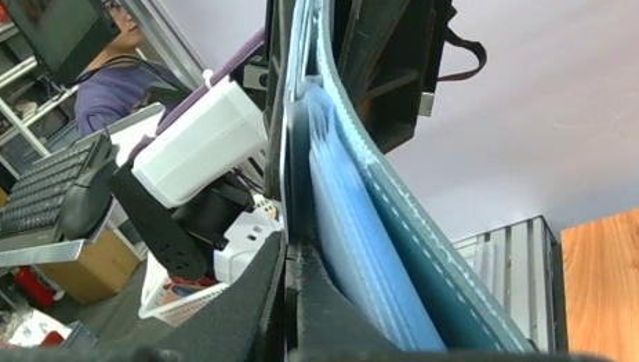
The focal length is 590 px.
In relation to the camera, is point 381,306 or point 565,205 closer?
point 381,306

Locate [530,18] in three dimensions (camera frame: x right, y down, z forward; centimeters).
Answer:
(22.7, -17.4, 63.5)

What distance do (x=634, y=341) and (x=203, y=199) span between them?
41.1 cm

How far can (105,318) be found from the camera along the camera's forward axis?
383.8 cm

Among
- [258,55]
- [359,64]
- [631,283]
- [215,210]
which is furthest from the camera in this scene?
[631,283]

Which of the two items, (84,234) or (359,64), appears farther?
(84,234)

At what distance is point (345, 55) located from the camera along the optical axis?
0.19 metres

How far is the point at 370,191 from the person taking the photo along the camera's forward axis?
11.6cm

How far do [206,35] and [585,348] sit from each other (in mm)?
557

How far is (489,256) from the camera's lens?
76.3cm

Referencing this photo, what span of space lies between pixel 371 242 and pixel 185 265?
442mm

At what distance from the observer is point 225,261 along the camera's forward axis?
0.51m

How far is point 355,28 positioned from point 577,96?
55.5 cm

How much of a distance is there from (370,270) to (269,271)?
0.89 inches

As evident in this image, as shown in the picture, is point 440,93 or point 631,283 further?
point 440,93

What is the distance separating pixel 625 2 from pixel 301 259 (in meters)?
0.60

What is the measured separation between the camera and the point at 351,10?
197 mm

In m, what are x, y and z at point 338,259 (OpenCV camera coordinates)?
(0.004, 0.015, 0.111)

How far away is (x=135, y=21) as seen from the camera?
2.449ft

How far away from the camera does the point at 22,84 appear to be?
165.69 inches

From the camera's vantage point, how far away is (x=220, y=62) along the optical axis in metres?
0.77

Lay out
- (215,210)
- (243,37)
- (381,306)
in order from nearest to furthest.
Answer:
1. (381,306)
2. (215,210)
3. (243,37)

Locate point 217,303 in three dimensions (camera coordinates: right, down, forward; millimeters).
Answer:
(-17, 20, 98)
